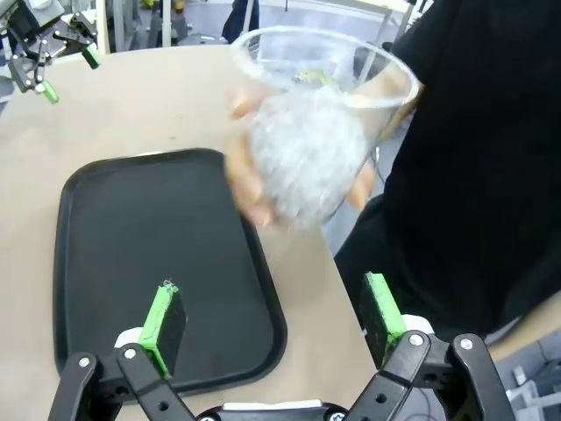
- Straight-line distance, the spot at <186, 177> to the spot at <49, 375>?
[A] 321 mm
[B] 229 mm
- A
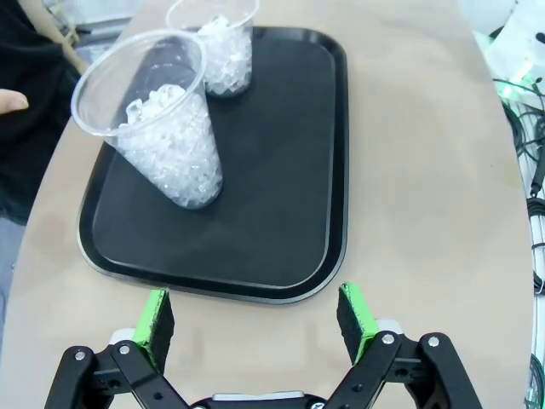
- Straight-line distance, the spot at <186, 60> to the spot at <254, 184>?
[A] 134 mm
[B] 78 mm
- A
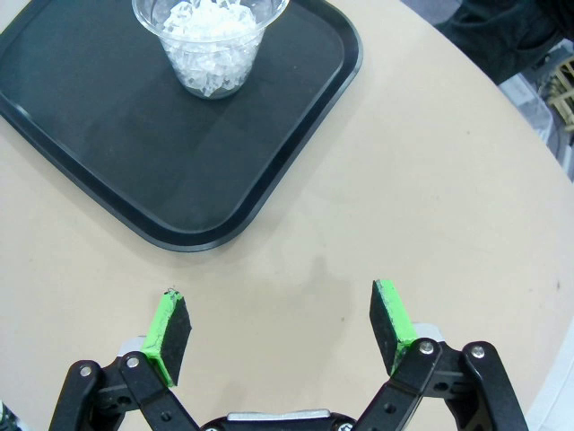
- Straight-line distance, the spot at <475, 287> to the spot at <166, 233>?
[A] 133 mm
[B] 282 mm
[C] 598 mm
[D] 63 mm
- B
